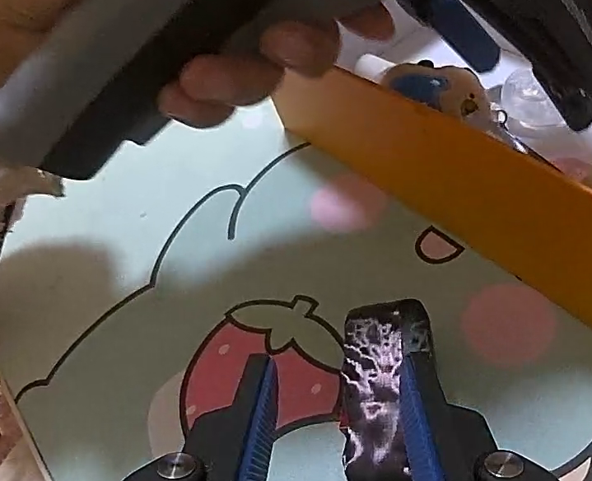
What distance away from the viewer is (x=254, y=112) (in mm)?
300

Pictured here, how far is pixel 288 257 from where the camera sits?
22.5 centimetres

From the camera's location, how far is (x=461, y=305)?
0.18 meters

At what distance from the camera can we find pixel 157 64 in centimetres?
12.8

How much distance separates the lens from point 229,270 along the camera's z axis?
23.0 centimetres

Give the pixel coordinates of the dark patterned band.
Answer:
[379, 404]

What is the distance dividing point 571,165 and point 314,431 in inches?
6.11

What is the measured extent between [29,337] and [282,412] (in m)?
0.16

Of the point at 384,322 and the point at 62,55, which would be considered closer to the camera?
the point at 62,55

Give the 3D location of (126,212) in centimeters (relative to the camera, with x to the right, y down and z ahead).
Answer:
(-9.8, -1.6, 28.0)

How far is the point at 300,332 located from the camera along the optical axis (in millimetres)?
200

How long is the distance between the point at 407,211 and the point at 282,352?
0.271 ft

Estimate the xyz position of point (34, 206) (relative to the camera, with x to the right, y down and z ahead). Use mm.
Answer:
(-184, -23, 321)

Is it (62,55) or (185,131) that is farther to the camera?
(185,131)

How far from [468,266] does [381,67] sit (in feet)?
0.41

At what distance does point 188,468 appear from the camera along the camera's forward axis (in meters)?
0.08

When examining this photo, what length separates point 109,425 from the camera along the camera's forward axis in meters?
0.20

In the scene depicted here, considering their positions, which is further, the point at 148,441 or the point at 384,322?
the point at 148,441
